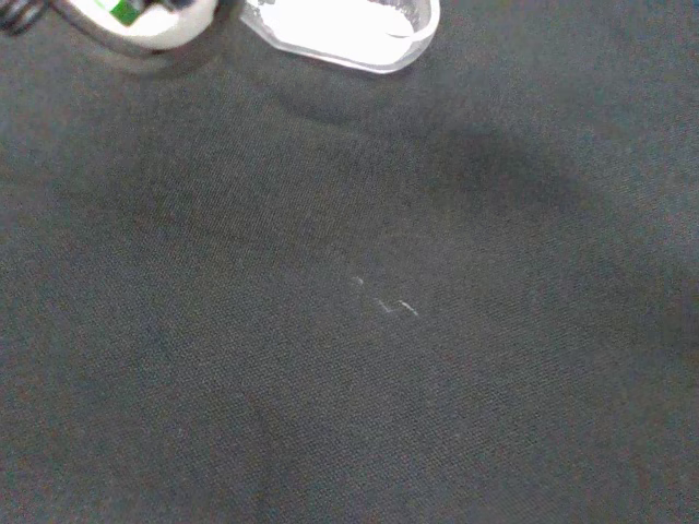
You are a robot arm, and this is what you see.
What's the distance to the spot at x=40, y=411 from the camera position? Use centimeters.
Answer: around 15.4 cm
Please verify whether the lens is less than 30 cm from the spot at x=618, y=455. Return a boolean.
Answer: true
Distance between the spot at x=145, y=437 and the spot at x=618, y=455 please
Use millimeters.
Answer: around 111 mm
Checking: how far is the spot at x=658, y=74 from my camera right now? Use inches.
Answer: around 8.6 in
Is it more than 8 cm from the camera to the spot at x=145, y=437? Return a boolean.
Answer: true
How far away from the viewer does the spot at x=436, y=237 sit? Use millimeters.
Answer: around 182 mm
